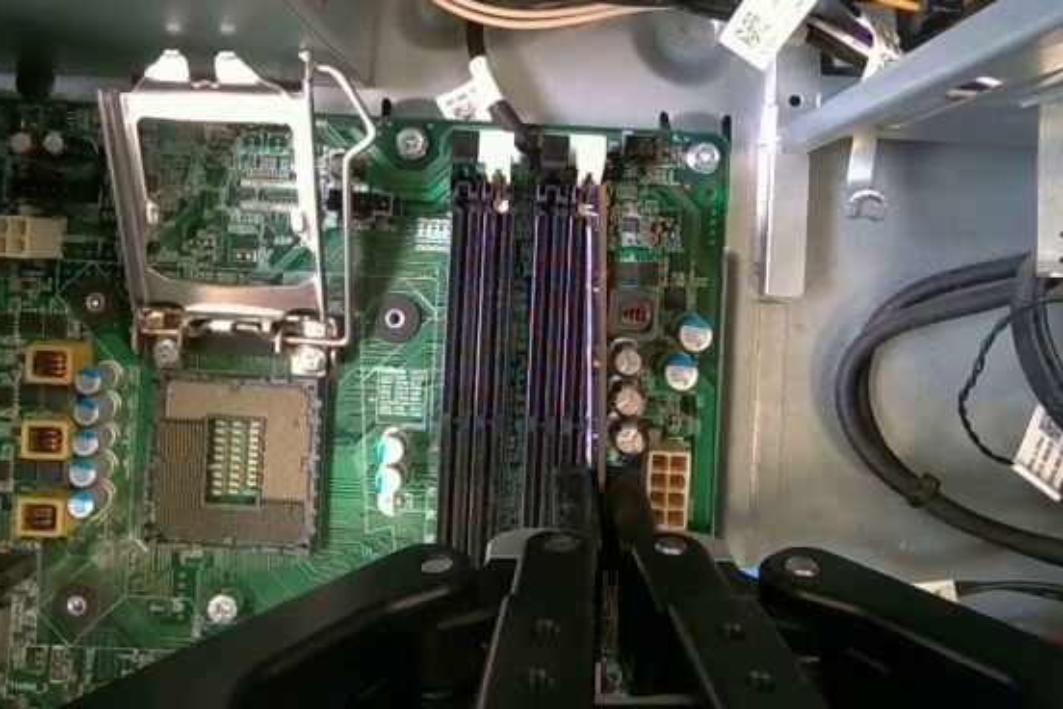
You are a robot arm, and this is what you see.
**Question:** Measured side to side, is the empty processor socket larger than 0.06m? Answer yes or no.
**Answer:** no

**Question:** Please estimate how far the white power connector at (665,474) lies from the stick at (601,449). Give it in m.
**Answer:** 0.016m

**Question:** What distance is the stick from the camera at? Give it in m.
**Answer:** 0.178m

